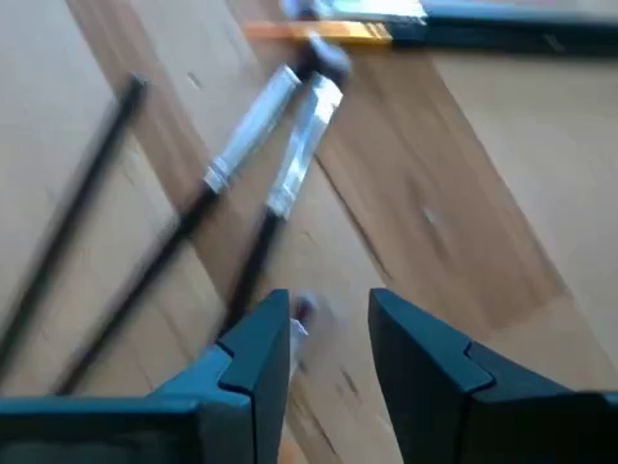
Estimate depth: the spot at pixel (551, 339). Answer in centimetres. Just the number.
11.7

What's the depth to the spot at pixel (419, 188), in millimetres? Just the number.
121

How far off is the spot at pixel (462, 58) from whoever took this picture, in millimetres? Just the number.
122

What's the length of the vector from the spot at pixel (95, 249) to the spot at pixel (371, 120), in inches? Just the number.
3.6

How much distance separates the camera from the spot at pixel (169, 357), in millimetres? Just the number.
122

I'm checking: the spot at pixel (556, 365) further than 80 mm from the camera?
yes

